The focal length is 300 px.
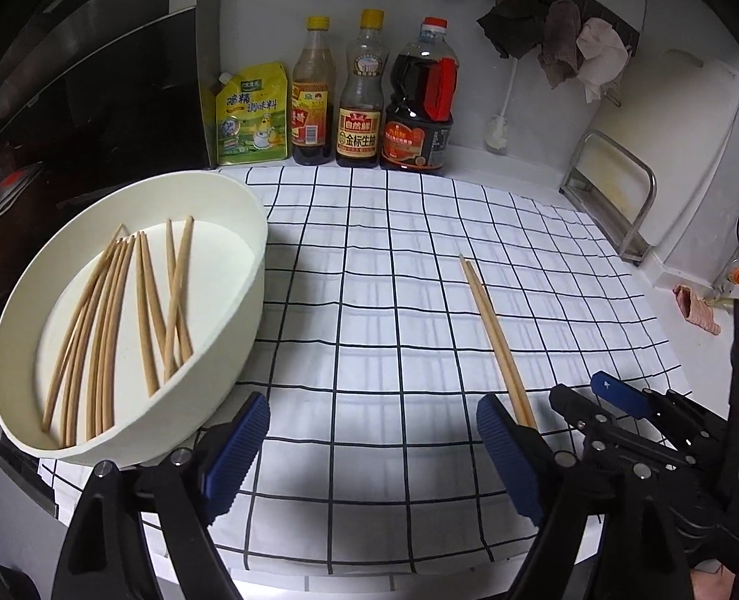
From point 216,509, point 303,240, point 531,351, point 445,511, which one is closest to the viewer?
point 216,509

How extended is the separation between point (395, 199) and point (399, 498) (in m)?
0.334

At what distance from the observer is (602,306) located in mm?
292

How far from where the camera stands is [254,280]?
158 millimetres

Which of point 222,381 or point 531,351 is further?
point 531,351

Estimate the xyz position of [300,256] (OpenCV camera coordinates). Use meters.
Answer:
(-0.068, -0.043, 0.293)

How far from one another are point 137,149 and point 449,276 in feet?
1.804

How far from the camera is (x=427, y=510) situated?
15.1 cm

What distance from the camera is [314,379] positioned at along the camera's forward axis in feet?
0.683

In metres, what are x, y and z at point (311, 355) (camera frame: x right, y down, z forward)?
(-0.044, 0.041, 0.221)

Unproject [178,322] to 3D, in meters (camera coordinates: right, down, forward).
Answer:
(-0.145, 0.015, 0.197)

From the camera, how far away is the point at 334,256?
29.8cm

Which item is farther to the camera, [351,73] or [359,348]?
[351,73]

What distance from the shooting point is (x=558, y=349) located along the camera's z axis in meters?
0.246

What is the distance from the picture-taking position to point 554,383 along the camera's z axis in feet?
0.724

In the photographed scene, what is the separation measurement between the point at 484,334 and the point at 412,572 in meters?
0.196

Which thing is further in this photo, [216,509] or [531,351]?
[531,351]

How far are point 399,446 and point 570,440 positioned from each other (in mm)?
144

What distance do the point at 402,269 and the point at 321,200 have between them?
0.151 m

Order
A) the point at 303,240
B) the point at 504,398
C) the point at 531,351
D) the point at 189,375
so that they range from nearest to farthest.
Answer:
the point at 189,375, the point at 504,398, the point at 531,351, the point at 303,240

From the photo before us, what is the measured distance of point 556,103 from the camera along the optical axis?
390 mm

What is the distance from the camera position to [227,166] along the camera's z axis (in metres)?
0.440

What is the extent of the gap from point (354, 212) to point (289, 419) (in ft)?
0.823
